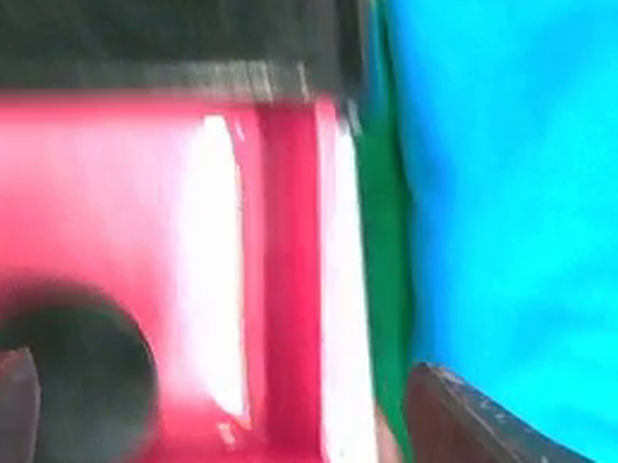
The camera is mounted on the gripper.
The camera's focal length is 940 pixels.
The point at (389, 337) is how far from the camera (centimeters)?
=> 31.7
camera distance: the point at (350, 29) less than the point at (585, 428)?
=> Yes.
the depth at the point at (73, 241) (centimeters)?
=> 22.7
